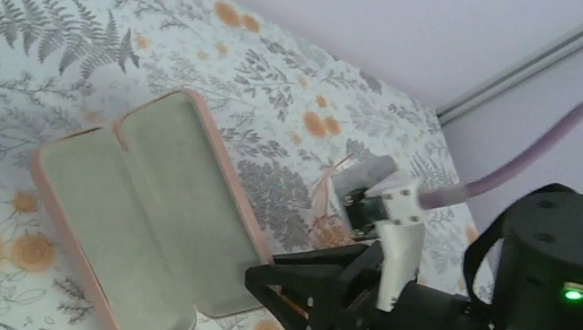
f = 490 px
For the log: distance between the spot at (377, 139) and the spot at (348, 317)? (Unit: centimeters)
The distance is about 51.2 cm.

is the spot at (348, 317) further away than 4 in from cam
Yes.

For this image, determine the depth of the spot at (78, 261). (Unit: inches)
It's 11.9 in away.

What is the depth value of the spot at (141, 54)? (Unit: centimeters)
About 48.7 cm.

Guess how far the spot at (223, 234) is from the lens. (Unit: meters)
Roughly 0.341 m.

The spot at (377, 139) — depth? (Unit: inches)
29.7 in from the camera.

